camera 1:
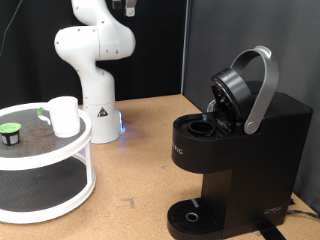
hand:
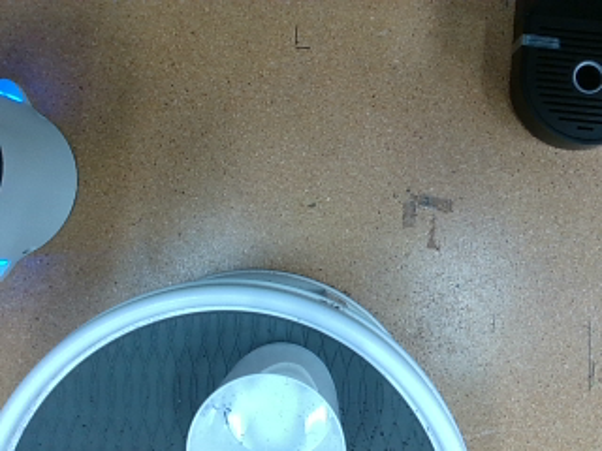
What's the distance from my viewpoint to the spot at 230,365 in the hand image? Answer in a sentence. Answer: I'd estimate 34.5 cm.
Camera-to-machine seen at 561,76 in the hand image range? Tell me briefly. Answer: About 49.6 cm.
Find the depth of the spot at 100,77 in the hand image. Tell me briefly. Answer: 53.3 cm.
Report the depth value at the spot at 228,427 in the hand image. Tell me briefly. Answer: Somewhere near 26.1 cm.
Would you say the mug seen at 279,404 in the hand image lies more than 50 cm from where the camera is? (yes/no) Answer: No
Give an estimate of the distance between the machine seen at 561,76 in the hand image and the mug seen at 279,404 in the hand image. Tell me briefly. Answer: Looks like 38.9 cm.
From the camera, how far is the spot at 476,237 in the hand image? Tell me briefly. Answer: 51.9 cm, roughly.
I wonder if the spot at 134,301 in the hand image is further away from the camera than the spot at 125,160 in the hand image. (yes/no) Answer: No
